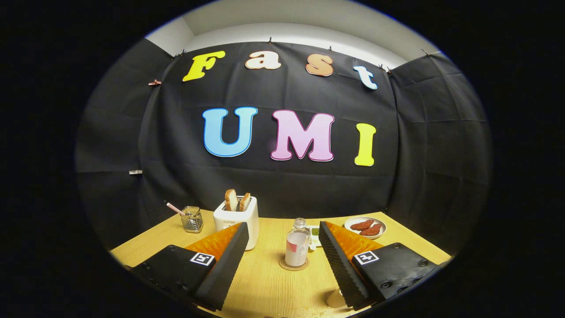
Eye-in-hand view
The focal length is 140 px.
- What distance separates the spot at pixel (224, 79) from the camera, in centimeters? Number only.
= 64.6
- Determine whether the spot at pixel (214, 110) is positioned at a distance of less than 90 cm from the camera. Answer yes or no.
= yes
- Is distance camera to the round cork coaster at pixel (294, 265) smaller than 60 cm? Answer yes or no.
= yes
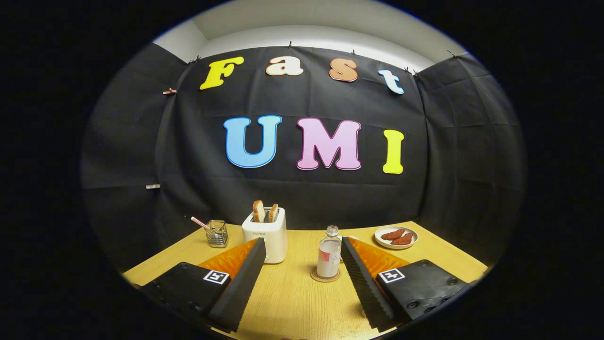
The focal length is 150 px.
- What distance separates the flat round woven mat at pixel (325, 277) from the camera, in centimeters? Number only.
= 32.7
- Determine whether the shallow round white plate at pixel (396, 237) is positioned at a distance of less than 39 cm from the camera. Answer yes or no.
= no
- Is distance camera to the spot at pixel (430, 131) smaller than 200 cm? Answer yes or no.
= yes
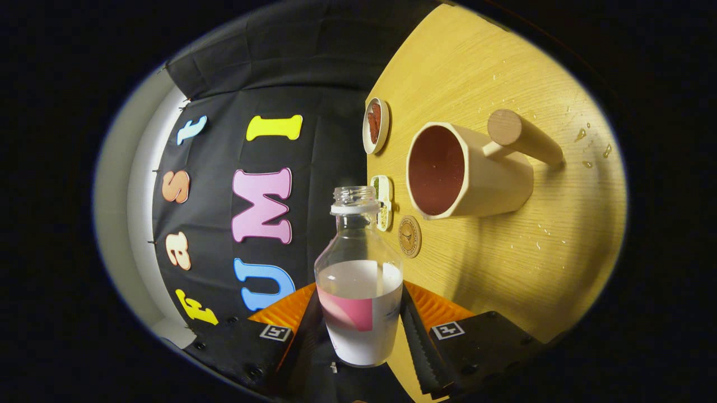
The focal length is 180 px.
- What distance separates the beige cup at pixel (475, 170) from the camera, in centimeters? Number only.
= 10.1
- Determine whether the small round brown coaster at pixel (409, 237) is positioned at a distance of less than 90 cm from the camera. Answer yes or no.
= yes
- Is distance camera to the wooden table at pixel (503, 268) smaller than 30 cm? Answer yes or no.
= yes
